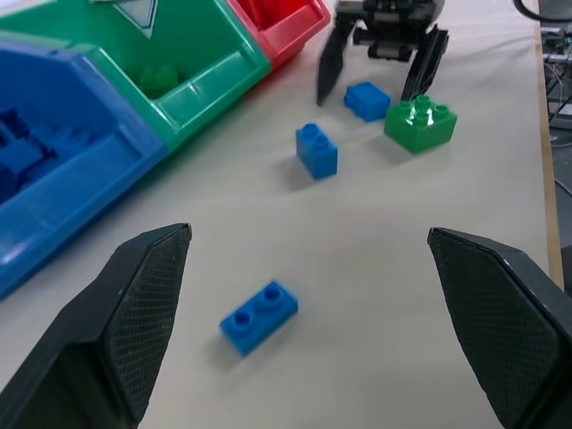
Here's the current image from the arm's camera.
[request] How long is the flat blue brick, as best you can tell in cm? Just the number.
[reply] 3.2
